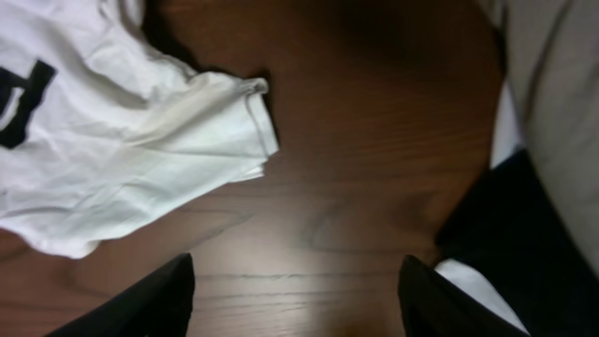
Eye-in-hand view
Relative to my fingertips, how far to the side is the white cloth located at column 148, row 131? Reply in plain English.
Looks like 13.1 centimeters left.
Lateral shift needed to align the end effector with the black cloth located at column 502, row 235? Reply in plain English.
Something like 16.4 centimeters right.
How far off is the white cloth located at column 148, row 131 from whoever took this picture? Reply in plain English.
It's roughly 26.4 centimeters from the lens.
Teleop check — nudging the hand 30 centimeters forward, would it still be short of the black cloth located at column 502, row 235?
No
